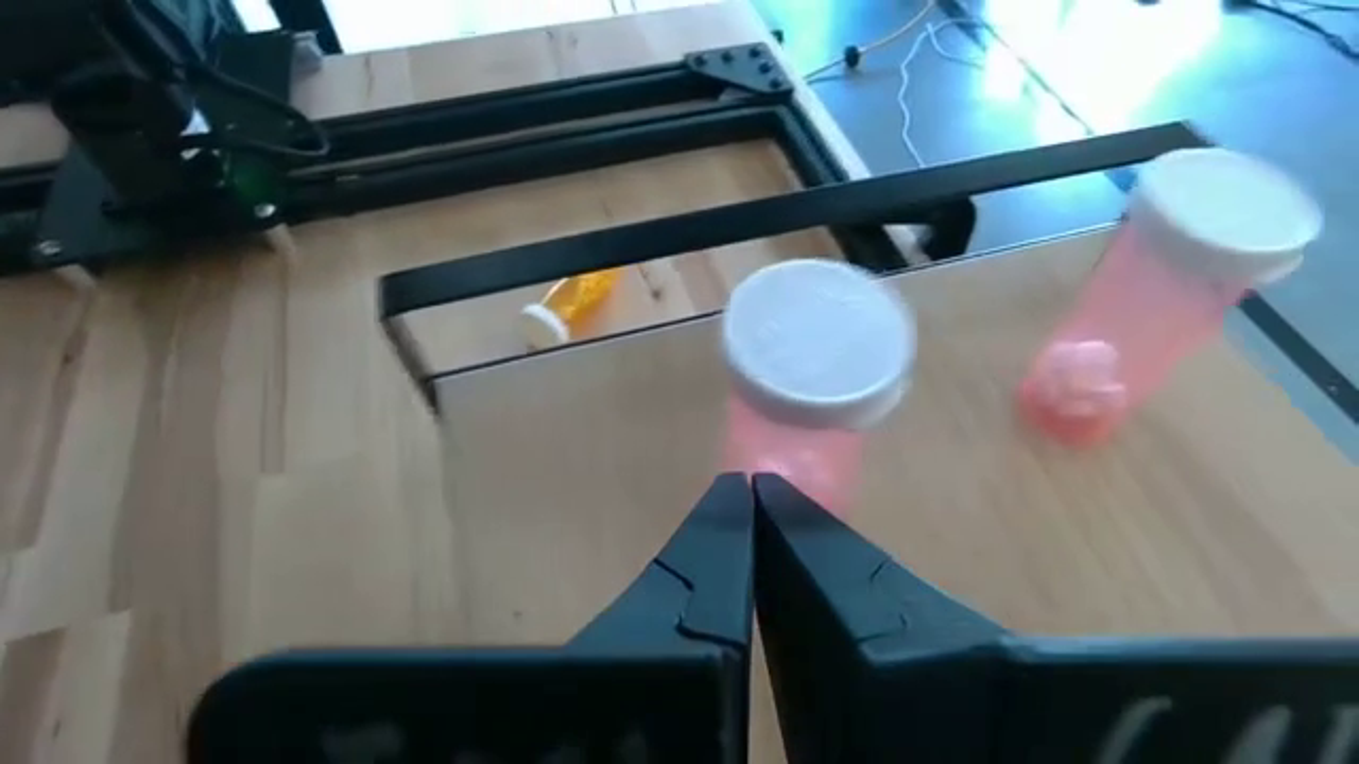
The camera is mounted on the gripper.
> Working rightmost-first in the camera view, which should be grasped before the other, the white cap near <818, 325> or the pink bottle near <1219, 226>?
[A] the pink bottle
[B] the white cap
A
> As the camera sees it, on which side, right or left, is the pink bottle near <1219, 226> free to be touched without a sideways swipe also catching the white cap near <818, 325>?
[A] left
[B] right
B
